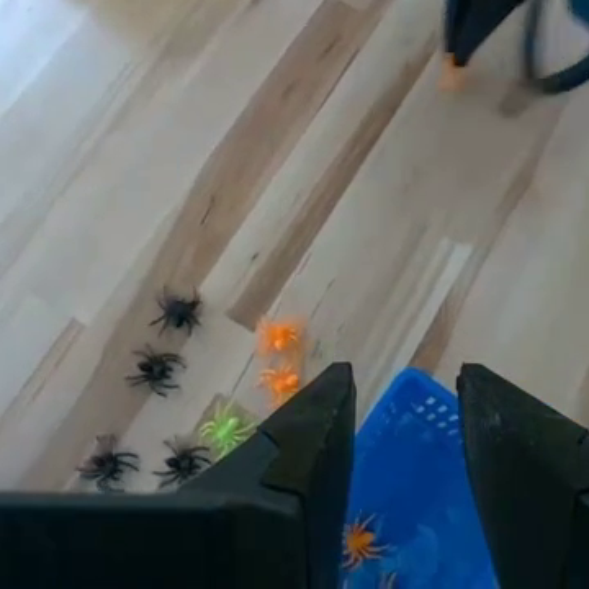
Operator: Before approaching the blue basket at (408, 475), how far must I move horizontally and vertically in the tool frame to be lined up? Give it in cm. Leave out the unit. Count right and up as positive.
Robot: 1.4, -13.8
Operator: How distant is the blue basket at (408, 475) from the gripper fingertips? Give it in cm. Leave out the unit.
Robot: 20.3
